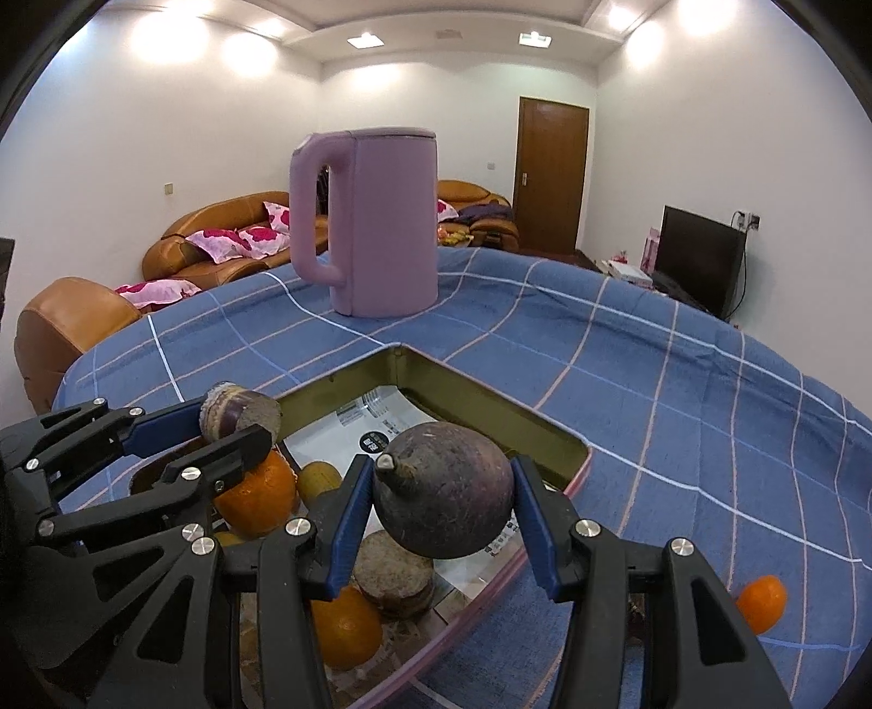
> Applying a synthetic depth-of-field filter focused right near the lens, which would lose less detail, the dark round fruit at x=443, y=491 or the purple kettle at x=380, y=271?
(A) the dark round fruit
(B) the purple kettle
A
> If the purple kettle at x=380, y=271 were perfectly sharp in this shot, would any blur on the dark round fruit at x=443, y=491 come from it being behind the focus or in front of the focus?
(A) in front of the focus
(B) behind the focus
A
